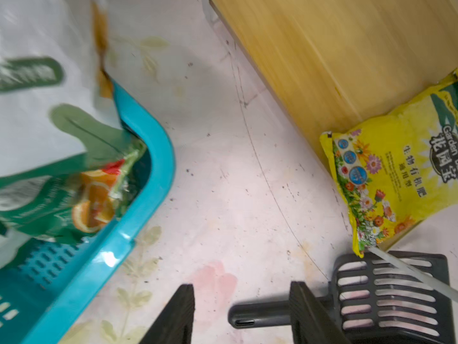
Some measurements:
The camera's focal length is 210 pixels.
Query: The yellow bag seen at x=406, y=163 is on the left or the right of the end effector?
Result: right
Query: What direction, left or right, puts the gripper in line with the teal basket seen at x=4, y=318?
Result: left
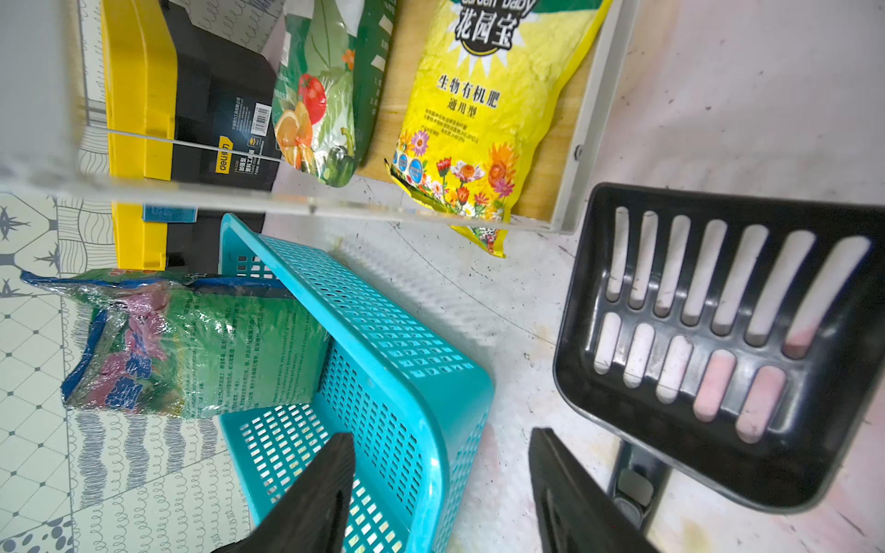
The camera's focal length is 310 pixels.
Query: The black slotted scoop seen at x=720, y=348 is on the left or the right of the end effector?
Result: right
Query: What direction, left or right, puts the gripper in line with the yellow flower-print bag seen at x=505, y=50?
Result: right
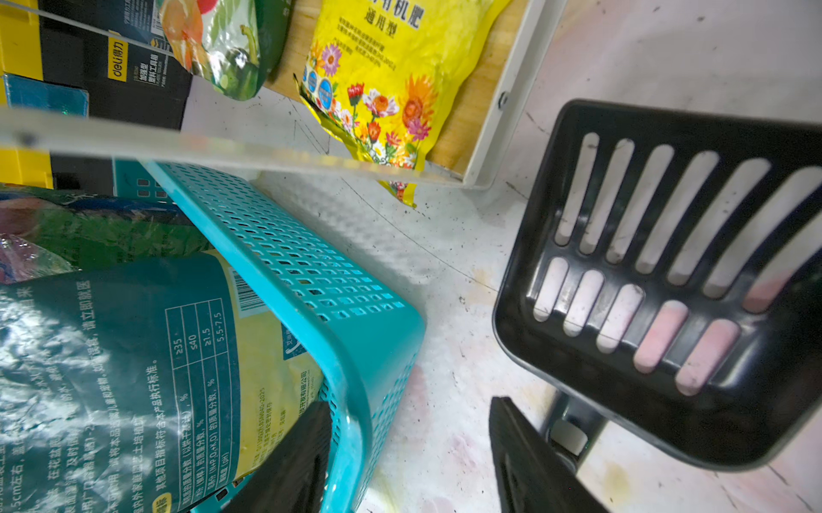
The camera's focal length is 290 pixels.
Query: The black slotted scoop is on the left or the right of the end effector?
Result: right
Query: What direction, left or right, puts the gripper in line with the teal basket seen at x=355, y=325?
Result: left
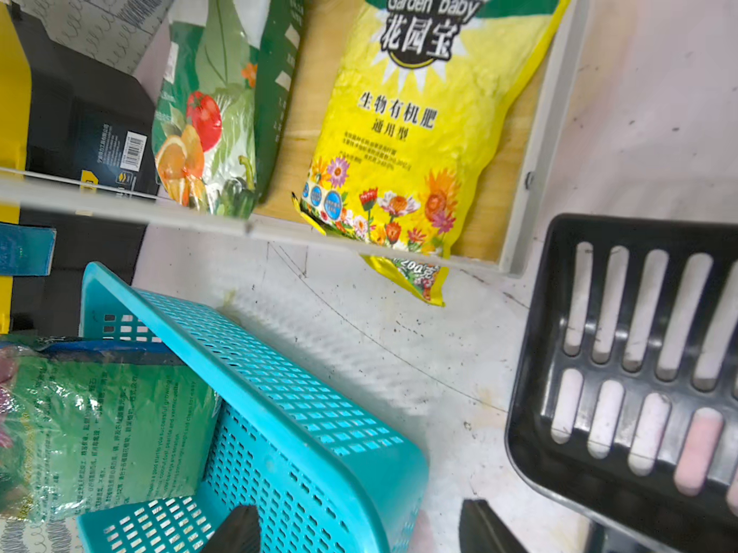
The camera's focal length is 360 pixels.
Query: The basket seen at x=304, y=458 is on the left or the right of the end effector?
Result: left
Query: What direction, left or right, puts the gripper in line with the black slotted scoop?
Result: right
